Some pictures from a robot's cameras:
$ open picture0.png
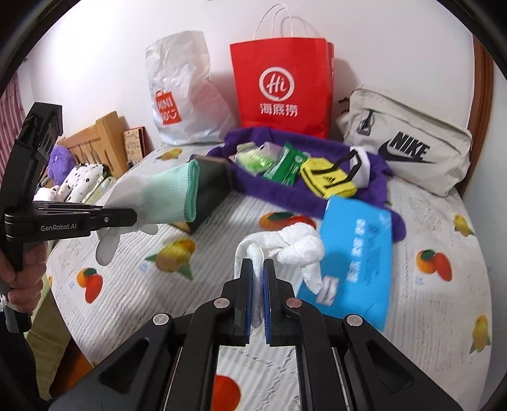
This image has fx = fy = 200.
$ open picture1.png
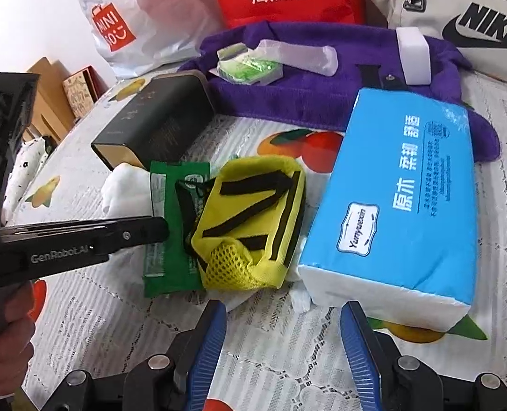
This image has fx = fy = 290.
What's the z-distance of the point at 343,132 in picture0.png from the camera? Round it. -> Maybe 42 cm.
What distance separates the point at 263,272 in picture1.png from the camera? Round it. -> That's 16 cm.
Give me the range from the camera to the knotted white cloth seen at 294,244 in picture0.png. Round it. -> I'd estimate 13 cm.
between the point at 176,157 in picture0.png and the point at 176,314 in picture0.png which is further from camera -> It's the point at 176,157 in picture0.png.
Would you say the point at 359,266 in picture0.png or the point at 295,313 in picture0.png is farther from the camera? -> The point at 359,266 in picture0.png is the farther one.
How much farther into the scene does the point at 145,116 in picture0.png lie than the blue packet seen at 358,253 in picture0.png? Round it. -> The point at 145,116 in picture0.png sits 53 cm further back.
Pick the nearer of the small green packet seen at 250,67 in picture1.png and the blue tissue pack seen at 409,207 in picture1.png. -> Closer: the blue tissue pack
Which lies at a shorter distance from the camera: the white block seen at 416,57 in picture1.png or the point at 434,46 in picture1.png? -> Should be the white block seen at 416,57 in picture1.png.
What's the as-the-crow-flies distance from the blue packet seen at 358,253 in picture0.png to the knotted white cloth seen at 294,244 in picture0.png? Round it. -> It's about 8 cm.
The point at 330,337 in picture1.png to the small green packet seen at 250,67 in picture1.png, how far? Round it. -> About 31 cm.
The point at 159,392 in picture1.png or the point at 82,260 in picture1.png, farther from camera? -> The point at 82,260 in picture1.png, I'd say.
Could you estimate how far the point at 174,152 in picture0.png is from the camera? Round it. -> Around 50 cm.
